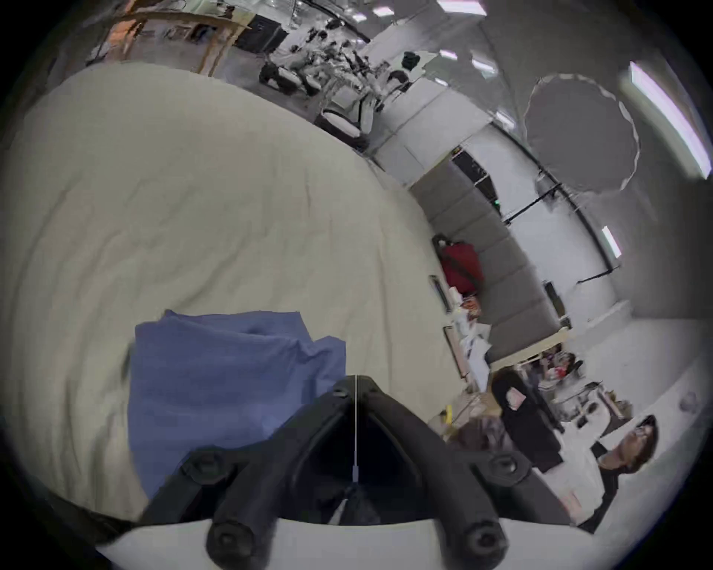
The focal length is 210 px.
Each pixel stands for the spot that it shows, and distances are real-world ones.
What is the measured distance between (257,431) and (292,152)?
60.2 centimetres

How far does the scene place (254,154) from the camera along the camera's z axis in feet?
1.205

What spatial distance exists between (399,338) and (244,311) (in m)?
0.288

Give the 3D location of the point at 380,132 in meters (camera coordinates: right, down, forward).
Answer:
(0.401, -2.557, 2.924)

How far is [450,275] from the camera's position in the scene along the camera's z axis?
82.5cm

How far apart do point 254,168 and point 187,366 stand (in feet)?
1.215

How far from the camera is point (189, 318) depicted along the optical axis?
0.166 metres

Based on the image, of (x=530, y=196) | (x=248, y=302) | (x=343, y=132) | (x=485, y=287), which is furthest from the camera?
(x=530, y=196)

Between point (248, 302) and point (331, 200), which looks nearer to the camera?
point (248, 302)

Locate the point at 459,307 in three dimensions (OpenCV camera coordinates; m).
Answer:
(0.391, 0.082, 0.746)

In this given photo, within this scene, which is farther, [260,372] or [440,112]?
[440,112]

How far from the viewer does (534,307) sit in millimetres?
670

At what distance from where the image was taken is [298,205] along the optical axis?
1.261ft

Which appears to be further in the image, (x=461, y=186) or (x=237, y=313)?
(x=461, y=186)

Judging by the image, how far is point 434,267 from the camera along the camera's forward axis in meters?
0.796

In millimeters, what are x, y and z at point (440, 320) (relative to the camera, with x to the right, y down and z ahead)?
(252, 105, 597)

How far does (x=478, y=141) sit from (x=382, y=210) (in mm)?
8190

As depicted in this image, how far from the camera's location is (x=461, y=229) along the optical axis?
3.126ft

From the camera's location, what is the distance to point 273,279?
26.5cm

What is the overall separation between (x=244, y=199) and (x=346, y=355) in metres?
0.292

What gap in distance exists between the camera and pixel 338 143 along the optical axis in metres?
0.833

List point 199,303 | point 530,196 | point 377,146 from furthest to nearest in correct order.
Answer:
point 530,196 > point 377,146 > point 199,303

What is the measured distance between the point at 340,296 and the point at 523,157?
316.69 inches
